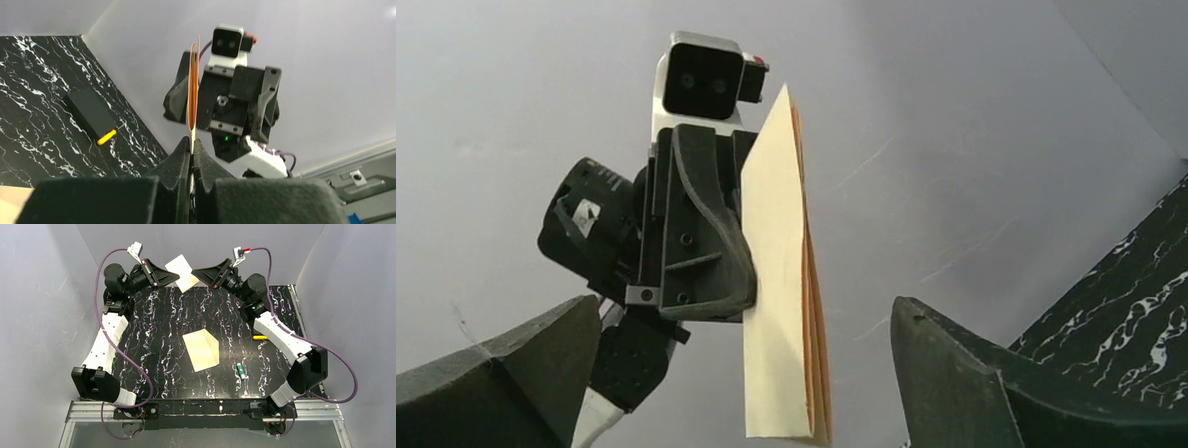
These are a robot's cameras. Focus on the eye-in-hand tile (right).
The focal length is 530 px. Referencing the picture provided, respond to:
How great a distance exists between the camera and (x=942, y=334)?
0.108 metres

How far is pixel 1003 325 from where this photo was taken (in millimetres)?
790

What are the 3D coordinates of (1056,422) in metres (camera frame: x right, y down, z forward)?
(0.033, 0.025, 0.066)

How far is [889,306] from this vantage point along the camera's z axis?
0.772 m

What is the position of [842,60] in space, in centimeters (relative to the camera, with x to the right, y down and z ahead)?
(6.3, -20.9, 69.2)

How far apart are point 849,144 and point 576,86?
0.357 metres

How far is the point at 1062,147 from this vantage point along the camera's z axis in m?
0.753

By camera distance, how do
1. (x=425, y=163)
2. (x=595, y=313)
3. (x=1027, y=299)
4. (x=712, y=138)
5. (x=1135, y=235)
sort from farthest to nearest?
1. (x=1027, y=299)
2. (x=1135, y=235)
3. (x=425, y=163)
4. (x=712, y=138)
5. (x=595, y=313)

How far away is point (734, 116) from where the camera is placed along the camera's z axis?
32.0 cm

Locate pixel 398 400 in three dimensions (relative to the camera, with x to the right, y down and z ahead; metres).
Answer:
(-0.055, 0.025, 0.071)

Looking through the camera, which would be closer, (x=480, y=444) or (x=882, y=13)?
(x=480, y=444)

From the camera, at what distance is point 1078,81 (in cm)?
73.6

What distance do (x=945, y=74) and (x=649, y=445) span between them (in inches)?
26.60

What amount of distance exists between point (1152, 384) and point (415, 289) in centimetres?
89.6

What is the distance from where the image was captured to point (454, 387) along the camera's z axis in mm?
78

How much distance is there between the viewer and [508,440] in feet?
0.302

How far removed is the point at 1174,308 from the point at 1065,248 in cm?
19.1

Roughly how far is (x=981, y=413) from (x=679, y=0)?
66.8 centimetres

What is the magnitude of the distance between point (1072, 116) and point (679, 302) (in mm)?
685

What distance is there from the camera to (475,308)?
0.705 metres

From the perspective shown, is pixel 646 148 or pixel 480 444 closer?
pixel 480 444

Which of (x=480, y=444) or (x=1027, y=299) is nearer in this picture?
(x=480, y=444)

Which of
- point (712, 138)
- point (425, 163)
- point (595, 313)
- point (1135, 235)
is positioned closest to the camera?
point (595, 313)
